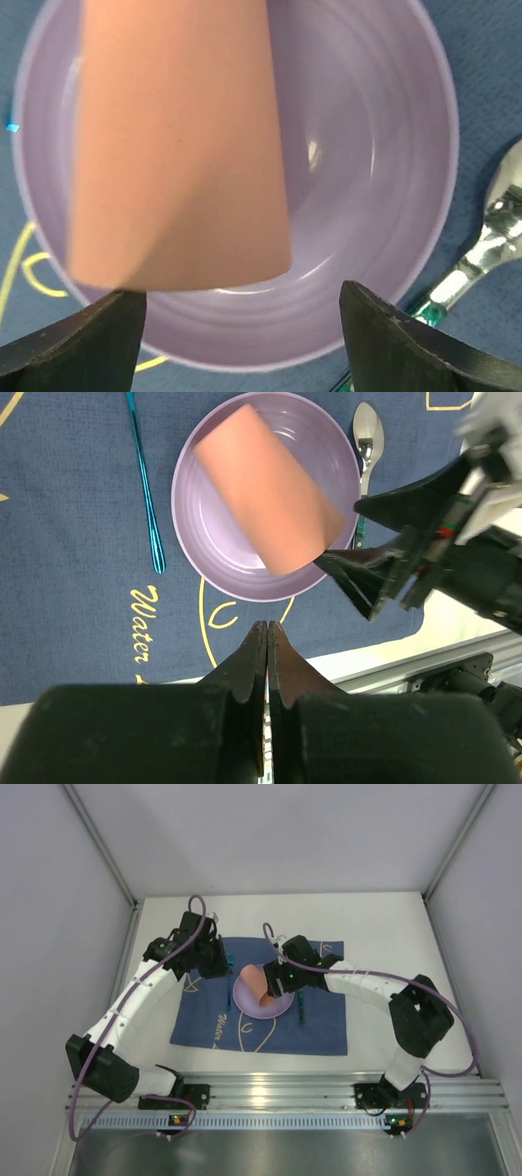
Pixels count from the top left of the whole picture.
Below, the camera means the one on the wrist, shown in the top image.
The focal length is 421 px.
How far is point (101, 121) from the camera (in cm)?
13.6
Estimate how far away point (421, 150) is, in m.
0.167
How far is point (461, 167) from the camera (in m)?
0.178
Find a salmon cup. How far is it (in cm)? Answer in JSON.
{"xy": [178, 134], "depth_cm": 13.0}
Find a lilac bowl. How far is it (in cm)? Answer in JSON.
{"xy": [381, 155], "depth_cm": 18.3}
